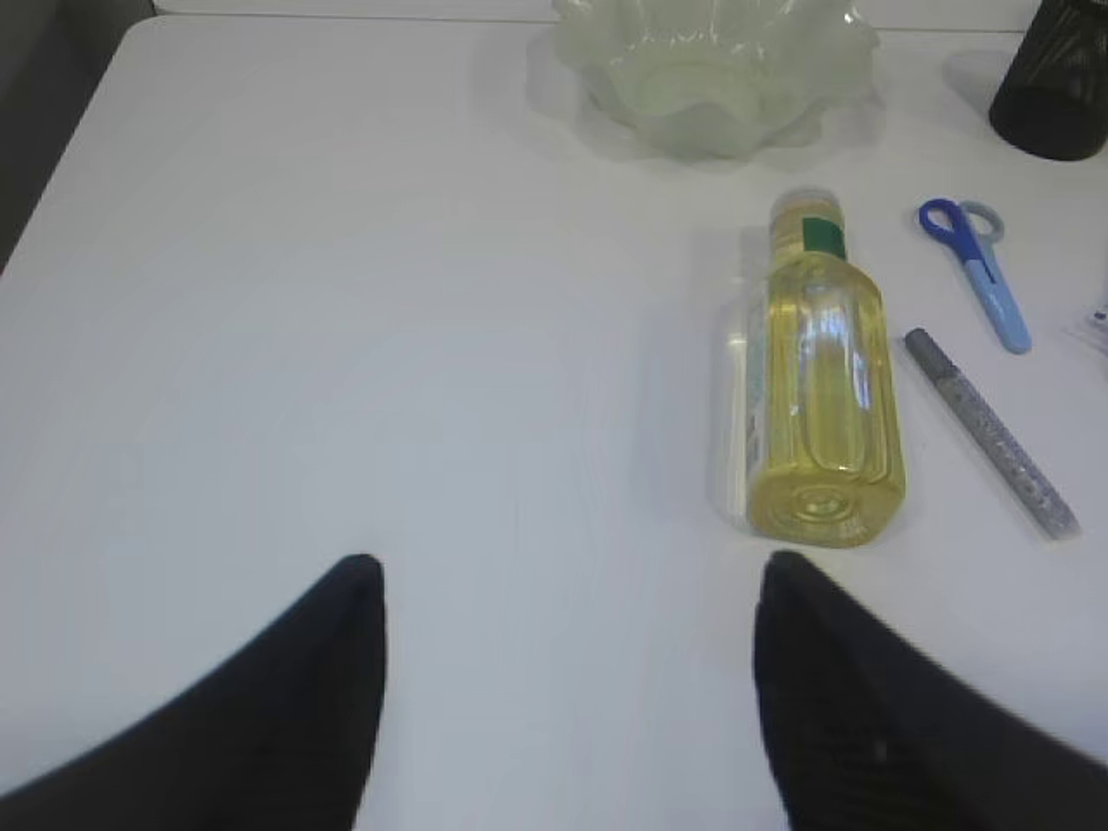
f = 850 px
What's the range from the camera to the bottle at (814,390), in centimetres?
37.7
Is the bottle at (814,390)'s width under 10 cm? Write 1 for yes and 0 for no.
1
